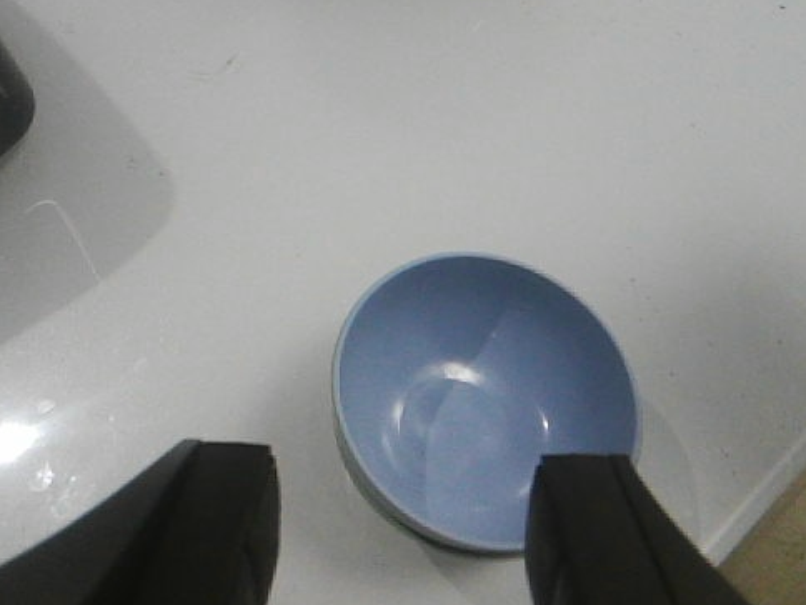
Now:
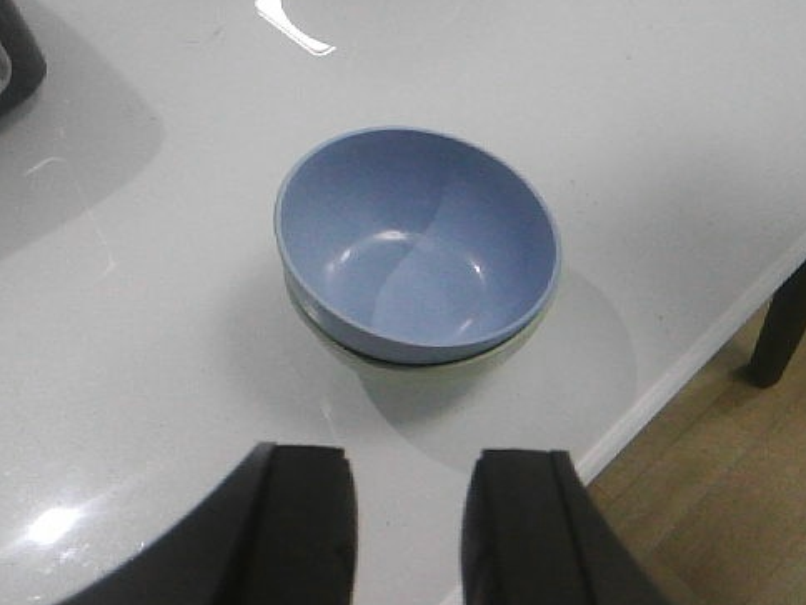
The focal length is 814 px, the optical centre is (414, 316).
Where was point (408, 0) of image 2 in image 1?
[446, 32]
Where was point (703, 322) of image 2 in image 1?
[772, 463]
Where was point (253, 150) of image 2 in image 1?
[278, 221]
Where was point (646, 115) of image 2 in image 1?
[710, 199]
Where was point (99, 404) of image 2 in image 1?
hidden
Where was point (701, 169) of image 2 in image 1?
[769, 271]
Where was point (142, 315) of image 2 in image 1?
[161, 431]
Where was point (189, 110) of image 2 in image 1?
[202, 164]
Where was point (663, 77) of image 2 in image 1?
[727, 151]
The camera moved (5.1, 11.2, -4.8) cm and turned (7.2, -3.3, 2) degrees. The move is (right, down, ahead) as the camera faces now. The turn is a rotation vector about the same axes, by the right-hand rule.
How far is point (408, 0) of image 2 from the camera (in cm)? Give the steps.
Same point in image 1: (446, 32)
Lens distortion: small
With the camera's turn undone = (446, 32) rotated by (-7.2, 3.3, -2) degrees = (483, 140)
Shift in y = 140 - 0 = 140 px
Pixels from centre = 140 - 316 = -176 px
Depth = (focal length * move down - pixels from centre * move ahead) / shift = (814 * 11.2 - (-176) * (-4.8)) / 140 = (9116.8 - 844.8) / 140 = 8272 / 140 = 59.1 cm
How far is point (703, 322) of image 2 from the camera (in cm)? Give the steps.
Same point in image 1: (772, 463)
Lens distortion: small
With the camera's turn undone = (772, 463) rotated by (-7.2, 3.3, -2) degrees = (849, 563)
Shift in y = 563 - 322 = 241 px
Pixels from centre = 563 - 316 = 247 px
Depth = (focal length * move down - pixels from centre * move ahead) / shift = (814 * 11.2 - 247 * (-4.8)) / 241 = (9116.8 - (-1185.6)) / 241 = 10302.4 / 241 = 42.7 cm
